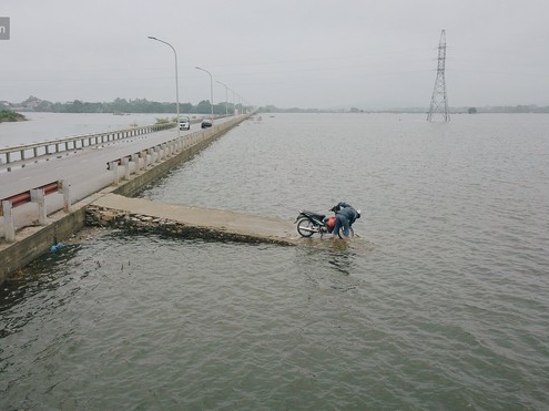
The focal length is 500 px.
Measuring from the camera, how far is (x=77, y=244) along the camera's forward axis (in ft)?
50.4

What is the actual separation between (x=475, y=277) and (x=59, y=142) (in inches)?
1344

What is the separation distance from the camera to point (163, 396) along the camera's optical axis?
7.66 m

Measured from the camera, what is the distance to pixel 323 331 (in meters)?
9.88

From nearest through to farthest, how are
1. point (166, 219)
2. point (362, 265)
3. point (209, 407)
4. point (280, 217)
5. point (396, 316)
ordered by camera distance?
1. point (209, 407)
2. point (396, 316)
3. point (362, 265)
4. point (166, 219)
5. point (280, 217)

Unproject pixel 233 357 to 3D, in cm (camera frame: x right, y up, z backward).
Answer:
(-73, -271, -886)

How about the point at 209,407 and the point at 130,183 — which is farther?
the point at 130,183

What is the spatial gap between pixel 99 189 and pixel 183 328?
12920 mm

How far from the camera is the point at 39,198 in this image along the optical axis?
14.2 m

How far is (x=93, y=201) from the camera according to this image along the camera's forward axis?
1846 centimetres

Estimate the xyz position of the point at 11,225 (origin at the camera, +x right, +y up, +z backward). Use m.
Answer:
(-6.47, -0.49, -12.43)

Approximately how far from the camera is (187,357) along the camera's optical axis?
28.9 ft

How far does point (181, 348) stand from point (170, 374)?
2.96 ft

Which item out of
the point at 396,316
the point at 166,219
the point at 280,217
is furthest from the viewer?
the point at 280,217

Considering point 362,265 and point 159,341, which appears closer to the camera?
point 159,341

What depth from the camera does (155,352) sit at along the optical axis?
29.3ft

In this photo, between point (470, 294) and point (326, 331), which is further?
point (470, 294)

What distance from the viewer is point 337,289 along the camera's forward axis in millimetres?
12078

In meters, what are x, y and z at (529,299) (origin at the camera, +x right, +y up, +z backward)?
(6.07, -2.24, -11.65)

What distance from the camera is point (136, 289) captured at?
1198cm

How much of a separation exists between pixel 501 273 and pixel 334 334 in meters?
6.40

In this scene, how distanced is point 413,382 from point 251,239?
8479mm

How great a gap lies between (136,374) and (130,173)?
19024mm
